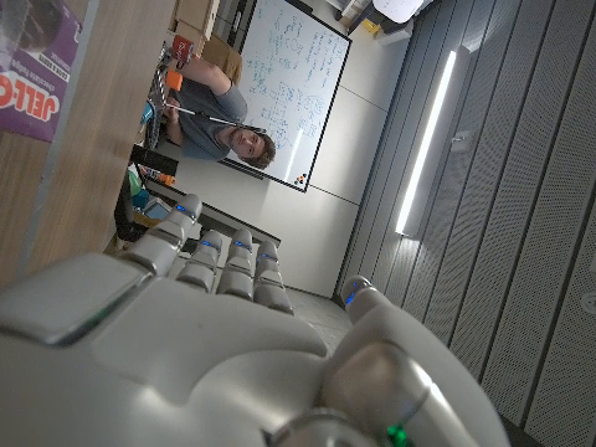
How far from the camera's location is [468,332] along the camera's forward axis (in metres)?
1.428

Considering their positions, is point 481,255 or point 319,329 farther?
point 319,329

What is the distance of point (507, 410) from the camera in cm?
118.7

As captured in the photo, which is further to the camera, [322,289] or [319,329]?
[322,289]

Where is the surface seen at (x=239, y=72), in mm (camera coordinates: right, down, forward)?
(-359, -840, 1672)

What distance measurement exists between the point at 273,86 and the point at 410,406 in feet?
7.370

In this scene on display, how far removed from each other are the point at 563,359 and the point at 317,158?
6.301 feet

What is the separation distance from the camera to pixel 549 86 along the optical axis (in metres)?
1.399

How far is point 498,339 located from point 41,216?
1653 mm

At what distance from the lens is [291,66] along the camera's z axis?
208.3cm

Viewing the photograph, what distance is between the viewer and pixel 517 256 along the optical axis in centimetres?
132.3

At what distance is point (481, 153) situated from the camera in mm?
1645

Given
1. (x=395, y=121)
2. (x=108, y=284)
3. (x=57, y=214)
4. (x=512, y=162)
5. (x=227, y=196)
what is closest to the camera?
(x=108, y=284)

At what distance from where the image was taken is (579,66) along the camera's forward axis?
51.41 inches

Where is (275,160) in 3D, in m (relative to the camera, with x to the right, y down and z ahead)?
(-0.181, -0.447, 2.134)

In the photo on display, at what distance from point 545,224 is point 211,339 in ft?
5.351

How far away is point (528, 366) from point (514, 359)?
5.4cm

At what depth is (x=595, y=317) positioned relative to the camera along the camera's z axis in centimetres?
102.7

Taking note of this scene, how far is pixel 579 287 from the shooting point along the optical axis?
3.578 feet

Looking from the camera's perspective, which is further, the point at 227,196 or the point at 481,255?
the point at 227,196

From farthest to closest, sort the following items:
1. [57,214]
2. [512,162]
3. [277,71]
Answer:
[277,71] > [512,162] > [57,214]

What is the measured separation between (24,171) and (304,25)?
2.277m

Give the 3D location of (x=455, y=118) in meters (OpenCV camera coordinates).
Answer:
(1.059, -0.654, 1.905)
